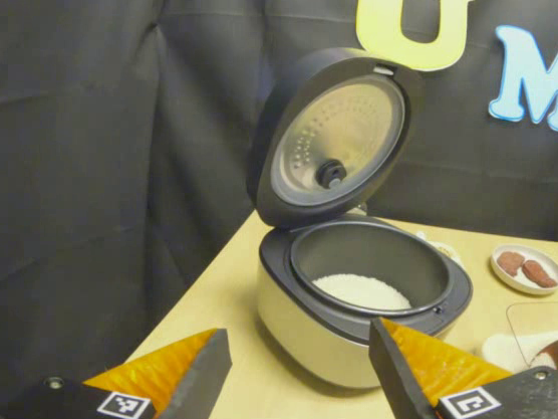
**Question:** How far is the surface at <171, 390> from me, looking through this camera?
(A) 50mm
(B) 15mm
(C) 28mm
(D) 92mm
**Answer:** D

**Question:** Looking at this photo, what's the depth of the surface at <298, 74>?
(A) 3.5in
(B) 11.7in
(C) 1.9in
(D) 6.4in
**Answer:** B

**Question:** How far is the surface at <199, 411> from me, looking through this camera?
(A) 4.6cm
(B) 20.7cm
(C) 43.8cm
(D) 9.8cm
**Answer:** D

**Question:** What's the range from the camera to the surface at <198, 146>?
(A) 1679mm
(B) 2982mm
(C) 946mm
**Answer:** C

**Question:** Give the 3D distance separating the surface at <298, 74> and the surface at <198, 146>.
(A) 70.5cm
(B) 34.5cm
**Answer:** A

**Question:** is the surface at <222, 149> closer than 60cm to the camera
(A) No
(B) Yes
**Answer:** A

